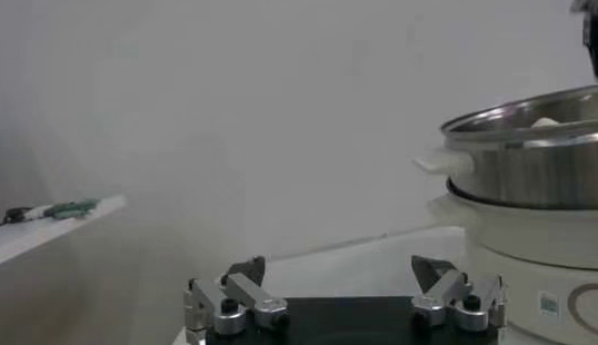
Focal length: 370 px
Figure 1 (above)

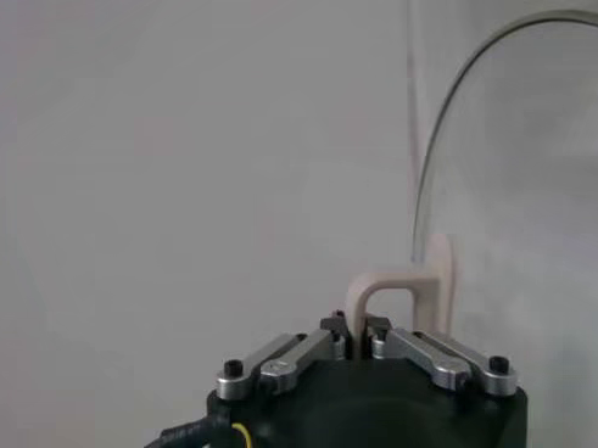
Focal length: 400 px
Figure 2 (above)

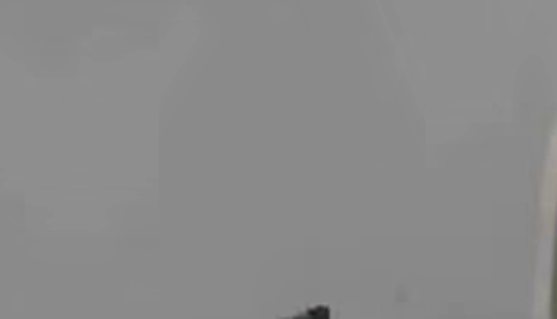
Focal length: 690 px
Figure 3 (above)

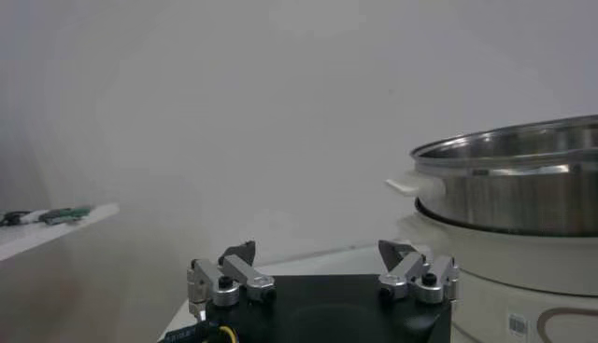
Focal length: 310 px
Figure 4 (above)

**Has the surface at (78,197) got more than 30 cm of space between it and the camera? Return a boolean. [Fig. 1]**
True

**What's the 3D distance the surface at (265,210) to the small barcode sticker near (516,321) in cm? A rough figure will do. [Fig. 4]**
48 cm

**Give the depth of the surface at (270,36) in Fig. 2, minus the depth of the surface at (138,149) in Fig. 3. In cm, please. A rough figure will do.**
-8 cm

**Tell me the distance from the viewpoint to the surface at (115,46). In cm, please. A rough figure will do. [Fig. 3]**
56 cm

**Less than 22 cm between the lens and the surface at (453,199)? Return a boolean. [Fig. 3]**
False

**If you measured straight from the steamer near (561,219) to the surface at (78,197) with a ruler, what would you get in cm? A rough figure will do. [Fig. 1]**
81 cm

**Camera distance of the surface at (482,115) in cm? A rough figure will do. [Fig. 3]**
51 cm

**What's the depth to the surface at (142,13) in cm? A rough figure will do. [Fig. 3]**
56 cm

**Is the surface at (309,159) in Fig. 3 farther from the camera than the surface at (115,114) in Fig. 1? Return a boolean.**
False

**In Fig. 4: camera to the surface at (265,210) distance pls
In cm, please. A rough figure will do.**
67 cm

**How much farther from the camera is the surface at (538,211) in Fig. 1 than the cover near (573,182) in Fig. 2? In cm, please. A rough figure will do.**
8 cm

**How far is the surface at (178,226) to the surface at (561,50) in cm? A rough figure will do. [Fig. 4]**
89 cm

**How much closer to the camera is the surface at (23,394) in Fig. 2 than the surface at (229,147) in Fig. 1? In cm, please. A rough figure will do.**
17 cm

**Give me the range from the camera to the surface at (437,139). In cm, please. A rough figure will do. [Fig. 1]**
68 cm

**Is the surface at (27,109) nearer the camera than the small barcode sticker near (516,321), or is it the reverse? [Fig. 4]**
The small barcode sticker near (516,321)

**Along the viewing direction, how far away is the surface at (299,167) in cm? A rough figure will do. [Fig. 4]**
66 cm

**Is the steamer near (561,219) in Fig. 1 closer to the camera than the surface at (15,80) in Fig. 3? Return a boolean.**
True

